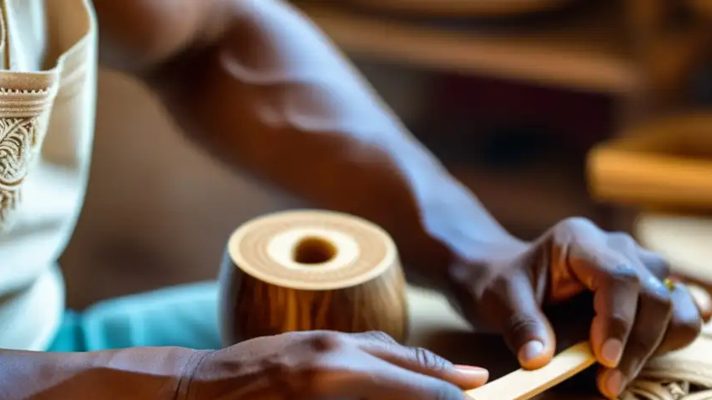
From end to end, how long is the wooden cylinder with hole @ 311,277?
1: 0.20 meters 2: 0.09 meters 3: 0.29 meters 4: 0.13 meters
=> 2
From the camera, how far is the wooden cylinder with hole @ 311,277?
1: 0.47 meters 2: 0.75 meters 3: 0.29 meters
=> 2
